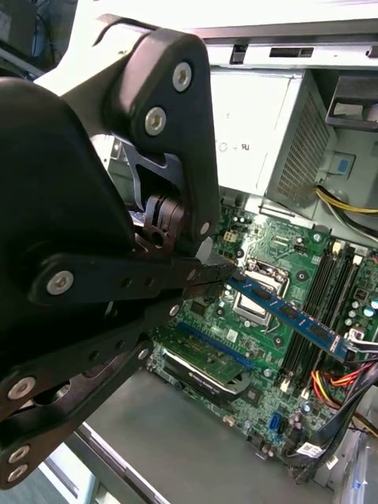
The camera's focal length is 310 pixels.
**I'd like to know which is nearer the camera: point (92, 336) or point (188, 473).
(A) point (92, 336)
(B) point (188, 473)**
A

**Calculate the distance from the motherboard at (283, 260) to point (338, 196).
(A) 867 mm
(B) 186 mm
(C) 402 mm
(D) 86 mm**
D

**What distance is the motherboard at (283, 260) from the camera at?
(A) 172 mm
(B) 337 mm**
B

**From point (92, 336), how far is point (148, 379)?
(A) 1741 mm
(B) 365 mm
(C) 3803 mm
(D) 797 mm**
B

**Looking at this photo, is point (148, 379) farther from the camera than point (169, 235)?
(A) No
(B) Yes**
B

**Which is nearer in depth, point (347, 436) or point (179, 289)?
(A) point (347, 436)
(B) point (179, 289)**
B

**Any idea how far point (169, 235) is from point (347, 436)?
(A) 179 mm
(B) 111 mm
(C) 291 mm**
C

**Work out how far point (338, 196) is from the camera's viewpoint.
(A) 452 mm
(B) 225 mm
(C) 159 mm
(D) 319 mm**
D

